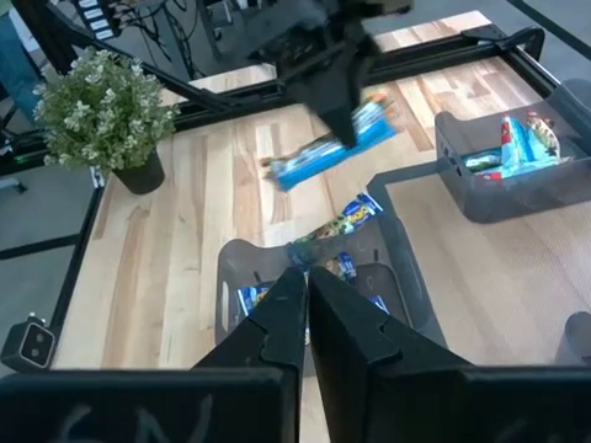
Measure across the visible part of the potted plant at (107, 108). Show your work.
Physical size ≈ 15.3 cm
Opposite edges: (89, 165), (124, 60)
Size in pixels = sqrt((124 - 89)^2 + (165 - 60)^2) = 111 px
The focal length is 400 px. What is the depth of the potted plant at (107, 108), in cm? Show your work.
Depth = focal length * physical size / size in pixels = 400 * 15.3 / 111 = 55.1 cm
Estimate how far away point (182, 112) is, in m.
0.774
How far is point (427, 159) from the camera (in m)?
0.570
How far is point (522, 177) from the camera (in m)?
0.424
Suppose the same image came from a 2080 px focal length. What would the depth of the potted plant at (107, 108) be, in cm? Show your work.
Depth = focal length * physical size / size in pixels = 2080 * 15.3 / 111 = 286.7 cm
